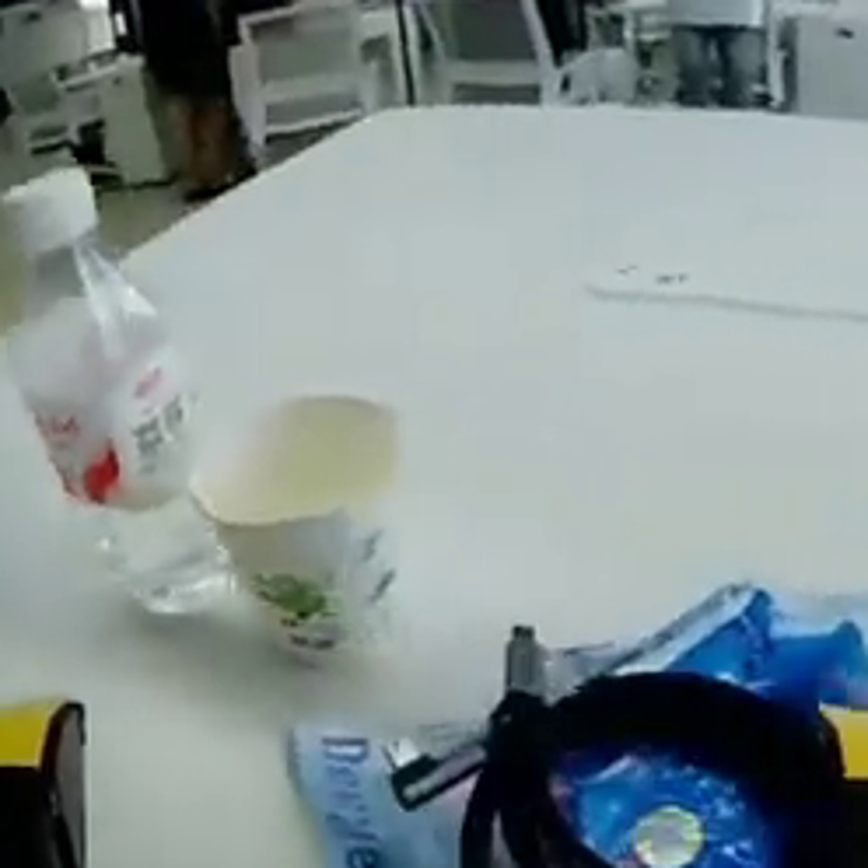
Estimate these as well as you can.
Input: is the paper cup thinner than 7 cm across
Yes or no?
Output: yes
Input: Along whichever side is longest, how long is the paper cup, in centimeters? Number only.
Output: 9.0
